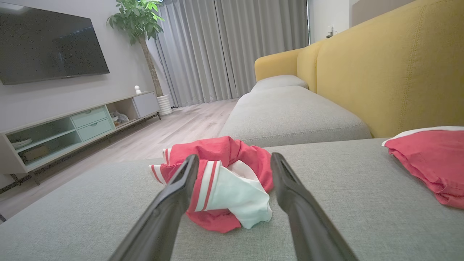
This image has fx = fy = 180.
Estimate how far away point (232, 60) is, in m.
3.491
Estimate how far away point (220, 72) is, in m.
3.623
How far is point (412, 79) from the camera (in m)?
0.456
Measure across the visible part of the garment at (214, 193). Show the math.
Physical size ≈ 12.8 cm
Edge pixels: (206, 139), (220, 231)
Apparent size = √((220 - 206)² + (231 - 139)²) = 93 px
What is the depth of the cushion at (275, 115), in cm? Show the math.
Physical size ≈ 51.5 cm
Edge pixels: (226, 120), (347, 110)
Apparent size = √((347 - 226)² + (120 - 110)²) = 121 px
Distance = focal length × physical size / apparent size = 180 × 51.5 / 121 = 76.6 cm
